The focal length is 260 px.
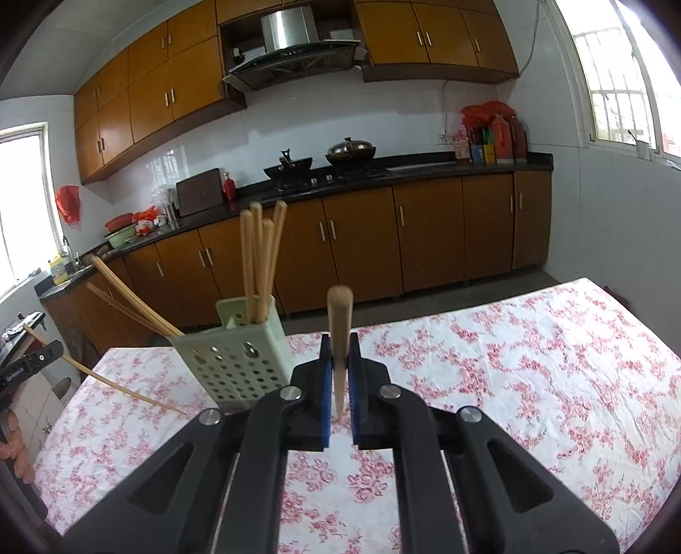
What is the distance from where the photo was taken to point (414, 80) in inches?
59.05

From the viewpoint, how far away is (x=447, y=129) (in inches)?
65.06

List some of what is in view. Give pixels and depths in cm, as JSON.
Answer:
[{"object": "holder", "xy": [238, 362], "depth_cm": 27.2}]

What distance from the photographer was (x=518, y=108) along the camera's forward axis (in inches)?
51.58

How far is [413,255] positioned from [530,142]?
51.58 inches

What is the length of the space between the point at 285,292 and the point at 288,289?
2.7cm

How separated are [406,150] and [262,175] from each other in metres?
1.094

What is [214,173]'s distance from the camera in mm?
1732

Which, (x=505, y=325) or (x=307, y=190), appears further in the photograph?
(x=307, y=190)

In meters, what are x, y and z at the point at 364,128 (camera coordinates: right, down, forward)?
(0.186, -1.084, 1.673)

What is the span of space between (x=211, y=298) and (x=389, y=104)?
1.857 metres

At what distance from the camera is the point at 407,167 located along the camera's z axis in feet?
5.683

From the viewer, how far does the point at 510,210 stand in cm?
135.0

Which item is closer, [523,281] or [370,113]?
[523,281]

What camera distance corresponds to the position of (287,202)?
1344mm

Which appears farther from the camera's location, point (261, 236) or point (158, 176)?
point (158, 176)

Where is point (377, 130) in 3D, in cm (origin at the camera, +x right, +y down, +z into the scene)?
(28.0, -107.4, 168.0)

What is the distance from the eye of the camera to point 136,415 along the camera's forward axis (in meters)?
0.297
